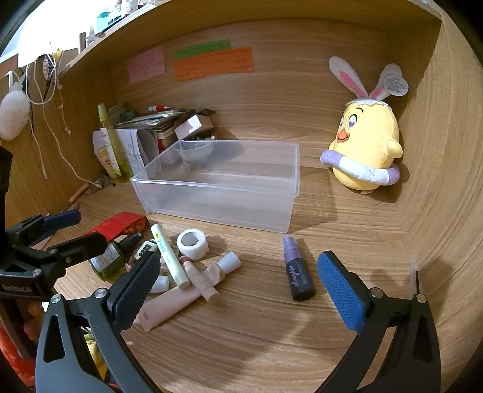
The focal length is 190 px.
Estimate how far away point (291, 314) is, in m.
0.163
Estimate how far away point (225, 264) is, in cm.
20.3
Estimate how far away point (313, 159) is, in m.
0.424
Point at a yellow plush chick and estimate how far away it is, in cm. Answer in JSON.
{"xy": [368, 133], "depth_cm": 22.9}
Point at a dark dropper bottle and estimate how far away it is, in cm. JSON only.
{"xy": [302, 288], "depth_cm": 16.6}
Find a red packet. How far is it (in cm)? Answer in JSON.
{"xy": [126, 223], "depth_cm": 26.3}
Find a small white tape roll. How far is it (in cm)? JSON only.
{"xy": [192, 243], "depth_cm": 24.0}
